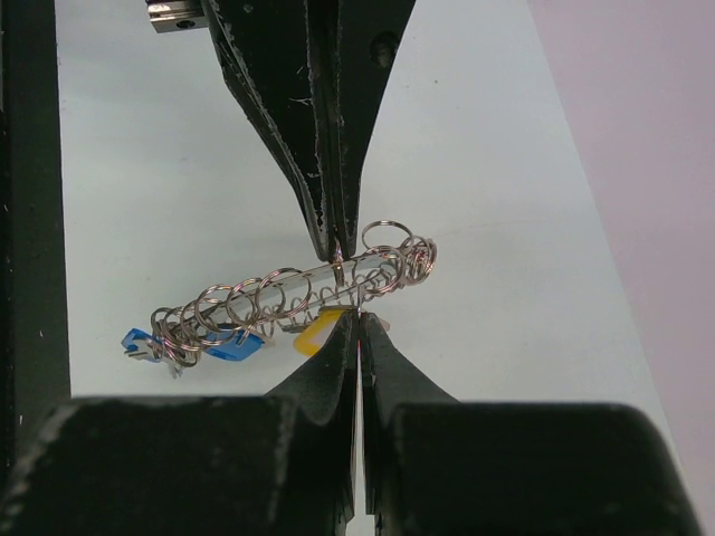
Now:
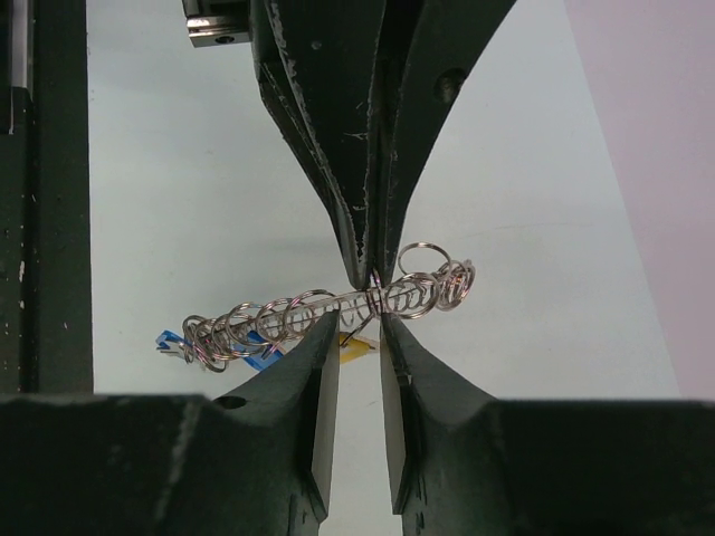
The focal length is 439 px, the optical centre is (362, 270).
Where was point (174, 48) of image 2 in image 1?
[145, 54]
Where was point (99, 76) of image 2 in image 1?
[71, 86]
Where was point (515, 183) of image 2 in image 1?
[487, 183]
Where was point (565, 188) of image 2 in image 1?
[537, 186]
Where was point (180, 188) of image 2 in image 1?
[155, 194]
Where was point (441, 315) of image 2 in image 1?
[418, 312]
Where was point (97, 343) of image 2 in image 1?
[74, 350]
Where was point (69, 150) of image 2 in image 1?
[41, 159]
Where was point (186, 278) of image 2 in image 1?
[162, 283]
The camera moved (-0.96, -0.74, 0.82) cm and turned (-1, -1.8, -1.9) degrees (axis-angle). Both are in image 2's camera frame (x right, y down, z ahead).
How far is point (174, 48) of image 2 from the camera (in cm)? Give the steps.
Match in image 1: (145, 54)
Lens distortion: small
Corrected for the turn = (145, 54) rotated by (1, 1.8, 1.9) degrees = (167, 41)
Parallax in x = 167 - 174 = -7 px, too small to triangulate
Depth ≈ 40.8 cm
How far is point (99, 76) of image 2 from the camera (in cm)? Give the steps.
Match in image 1: (71, 86)
Lens distortion: small
Corrected for the turn = (71, 86) rotated by (1, 1.8, 1.9) degrees = (95, 71)
Parallax in y = 71 - 76 = -5 px, too small to triangulate
Depth ≈ 37.1 cm
